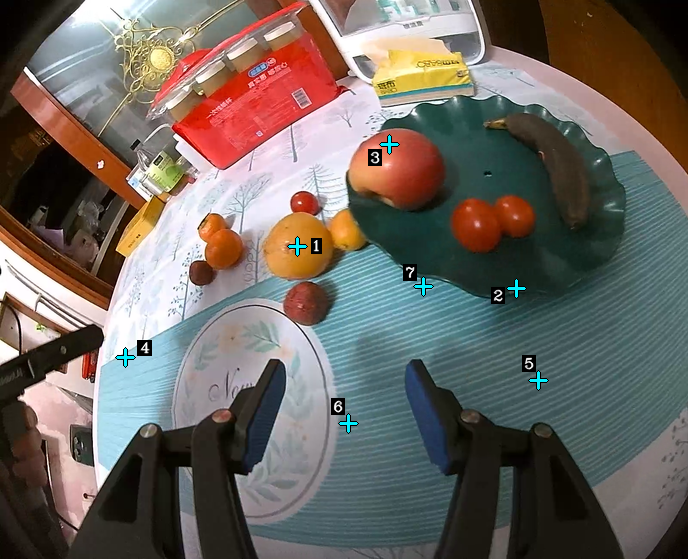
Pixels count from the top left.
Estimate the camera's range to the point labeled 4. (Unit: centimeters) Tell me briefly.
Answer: It's about 33.3 cm away.
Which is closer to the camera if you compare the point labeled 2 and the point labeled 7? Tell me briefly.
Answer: The point labeled 2 is in front.
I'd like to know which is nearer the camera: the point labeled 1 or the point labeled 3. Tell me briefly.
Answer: The point labeled 3 is closer.
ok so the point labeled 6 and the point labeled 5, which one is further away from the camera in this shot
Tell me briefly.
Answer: The point labeled 6 is further away.
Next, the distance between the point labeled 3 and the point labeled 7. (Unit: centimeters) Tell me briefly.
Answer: About 9.9 cm.
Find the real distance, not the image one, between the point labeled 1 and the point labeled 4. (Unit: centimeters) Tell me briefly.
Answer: Looks like 41.0 cm.
